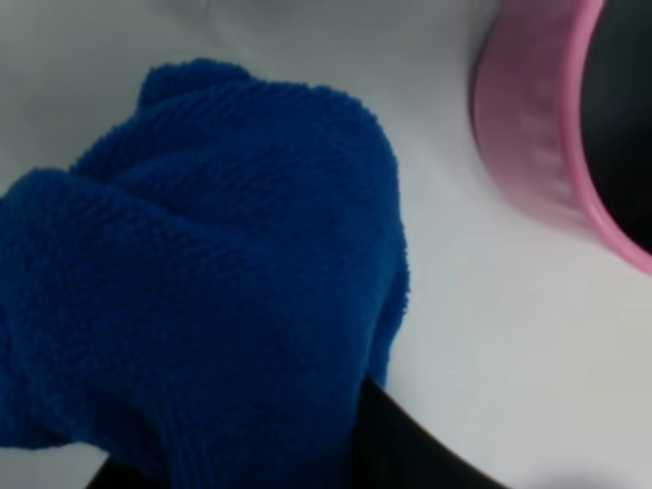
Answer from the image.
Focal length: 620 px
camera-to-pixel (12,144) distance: 13.1 cm
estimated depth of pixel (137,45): 12.9 cm
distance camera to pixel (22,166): 13.2 cm
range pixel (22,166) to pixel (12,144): 0.5 cm
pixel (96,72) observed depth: 12.9 cm
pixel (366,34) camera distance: 13.4 cm
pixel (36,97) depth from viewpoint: 13.0 cm
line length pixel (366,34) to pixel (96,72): 5.7 cm
